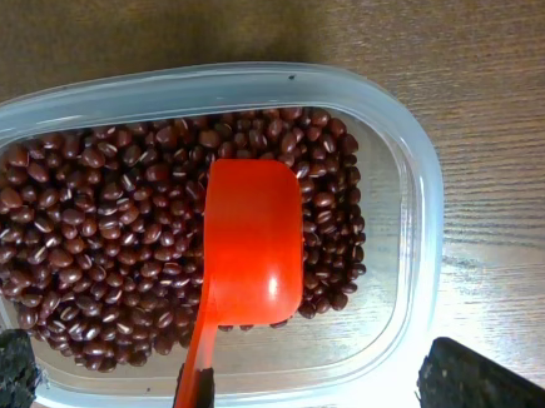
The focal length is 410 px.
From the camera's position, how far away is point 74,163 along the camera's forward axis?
0.436 feet

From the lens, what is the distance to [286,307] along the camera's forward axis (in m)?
0.132

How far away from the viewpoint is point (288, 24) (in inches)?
6.82

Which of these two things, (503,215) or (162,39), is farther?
(503,215)

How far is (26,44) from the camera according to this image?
16.9 cm

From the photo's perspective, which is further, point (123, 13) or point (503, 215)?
point (503, 215)

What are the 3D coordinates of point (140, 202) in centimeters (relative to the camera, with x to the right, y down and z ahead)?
(-4.8, -0.1, 14.3)

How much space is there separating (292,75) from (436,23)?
101 millimetres

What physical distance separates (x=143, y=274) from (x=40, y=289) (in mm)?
36

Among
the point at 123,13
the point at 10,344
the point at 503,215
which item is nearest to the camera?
the point at 10,344

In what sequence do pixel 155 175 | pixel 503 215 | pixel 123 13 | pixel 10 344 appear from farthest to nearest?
1. pixel 503 215
2. pixel 123 13
3. pixel 155 175
4. pixel 10 344

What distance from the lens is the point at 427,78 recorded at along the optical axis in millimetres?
184

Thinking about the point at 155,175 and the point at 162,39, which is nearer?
the point at 155,175

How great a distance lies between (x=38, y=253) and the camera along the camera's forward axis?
5.16 inches

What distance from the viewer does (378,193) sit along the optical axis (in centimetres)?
15.6

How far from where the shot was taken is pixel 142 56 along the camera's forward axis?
0.571 ft

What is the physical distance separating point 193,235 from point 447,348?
9.2 cm

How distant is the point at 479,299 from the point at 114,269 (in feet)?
0.614

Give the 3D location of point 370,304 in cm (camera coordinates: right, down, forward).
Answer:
(5.1, 5.4, 22.2)

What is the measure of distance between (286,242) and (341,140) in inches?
1.99

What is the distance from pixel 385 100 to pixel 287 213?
0.043 meters

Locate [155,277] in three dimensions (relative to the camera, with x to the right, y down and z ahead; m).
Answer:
(-0.046, 0.029, 0.155)

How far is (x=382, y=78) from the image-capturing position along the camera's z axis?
7.21 inches
